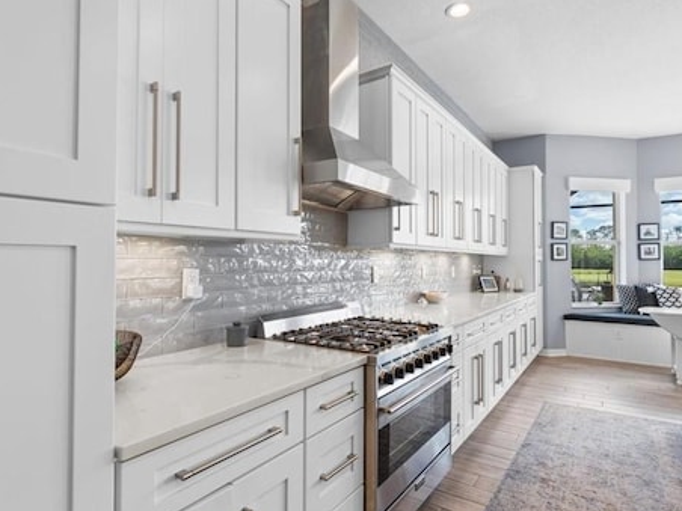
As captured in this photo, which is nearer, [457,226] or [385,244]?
[385,244]

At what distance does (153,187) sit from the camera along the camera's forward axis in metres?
1.30

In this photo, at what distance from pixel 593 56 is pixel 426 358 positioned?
10.3ft

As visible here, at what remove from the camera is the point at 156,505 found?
101cm

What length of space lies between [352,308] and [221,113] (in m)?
1.58

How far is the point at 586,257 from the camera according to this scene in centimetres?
637

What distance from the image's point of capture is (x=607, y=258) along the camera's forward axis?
638 centimetres

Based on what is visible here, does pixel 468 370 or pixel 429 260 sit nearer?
pixel 468 370

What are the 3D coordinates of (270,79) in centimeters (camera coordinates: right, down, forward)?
(-29, -71, 179)

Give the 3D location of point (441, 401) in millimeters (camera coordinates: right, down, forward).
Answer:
(525, 773, 2426)

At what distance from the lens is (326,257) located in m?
2.70

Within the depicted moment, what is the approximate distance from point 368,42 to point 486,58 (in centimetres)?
123

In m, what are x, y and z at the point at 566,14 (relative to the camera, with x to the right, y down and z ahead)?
(1.54, -1.66, 3.12)

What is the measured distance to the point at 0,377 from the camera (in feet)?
2.47

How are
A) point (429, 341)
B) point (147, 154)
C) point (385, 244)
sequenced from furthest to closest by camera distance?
1. point (385, 244)
2. point (429, 341)
3. point (147, 154)

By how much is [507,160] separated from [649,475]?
4527mm

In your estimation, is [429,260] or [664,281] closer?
[429,260]

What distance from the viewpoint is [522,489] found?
8.37 feet

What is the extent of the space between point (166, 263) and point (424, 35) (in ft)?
8.86

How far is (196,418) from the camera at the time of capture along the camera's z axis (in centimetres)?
109

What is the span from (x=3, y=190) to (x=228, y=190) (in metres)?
0.85

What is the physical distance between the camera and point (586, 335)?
5.86 m

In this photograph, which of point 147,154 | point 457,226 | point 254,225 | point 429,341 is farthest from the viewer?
point 457,226
